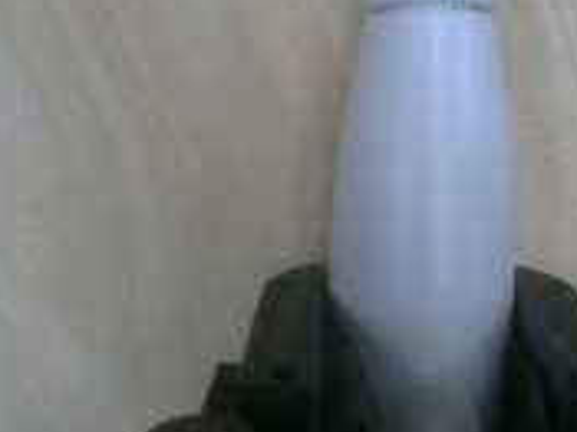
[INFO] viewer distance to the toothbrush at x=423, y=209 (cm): 7.9
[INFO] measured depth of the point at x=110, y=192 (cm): 11.1
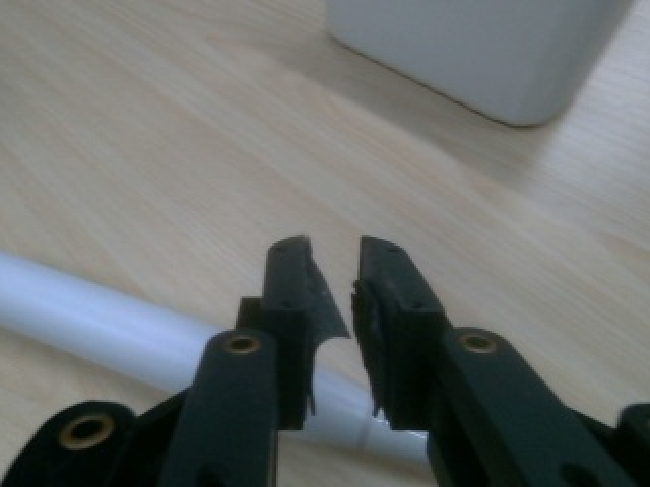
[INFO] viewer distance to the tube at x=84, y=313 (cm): 14.1
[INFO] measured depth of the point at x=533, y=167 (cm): 21.2
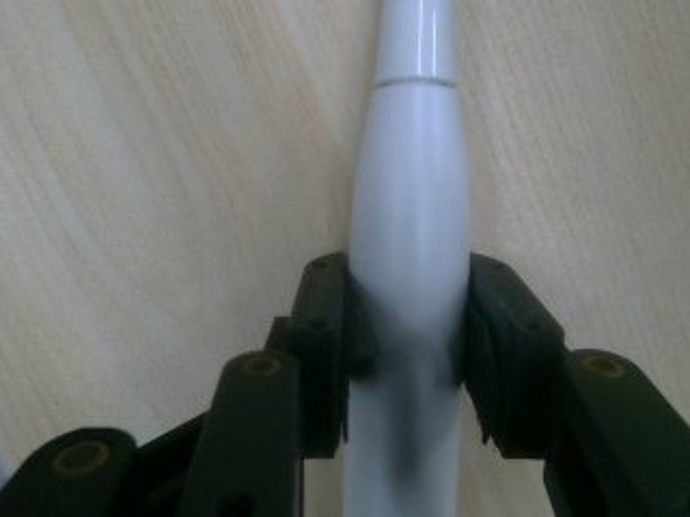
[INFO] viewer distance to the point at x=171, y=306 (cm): 11.4
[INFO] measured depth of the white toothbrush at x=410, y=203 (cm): 8.2
